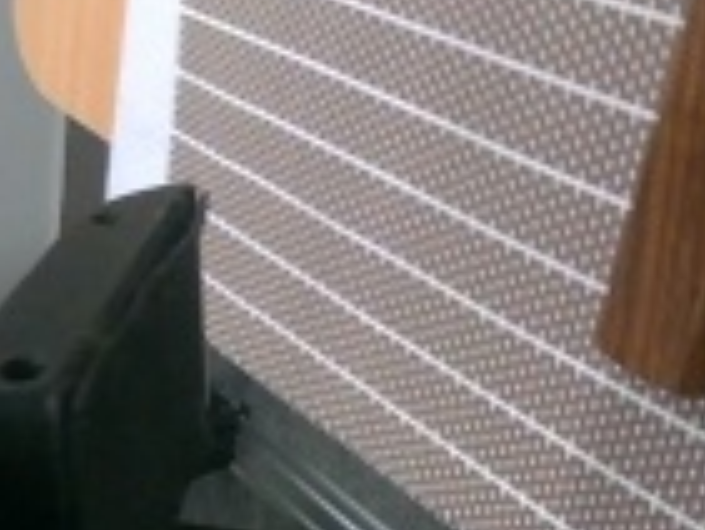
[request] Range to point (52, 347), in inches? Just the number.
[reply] 3.1
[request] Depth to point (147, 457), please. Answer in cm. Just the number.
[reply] 8.9
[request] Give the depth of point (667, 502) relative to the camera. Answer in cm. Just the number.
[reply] 15.0
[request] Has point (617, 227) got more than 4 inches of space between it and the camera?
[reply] yep
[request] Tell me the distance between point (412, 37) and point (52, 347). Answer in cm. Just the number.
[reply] 10.7
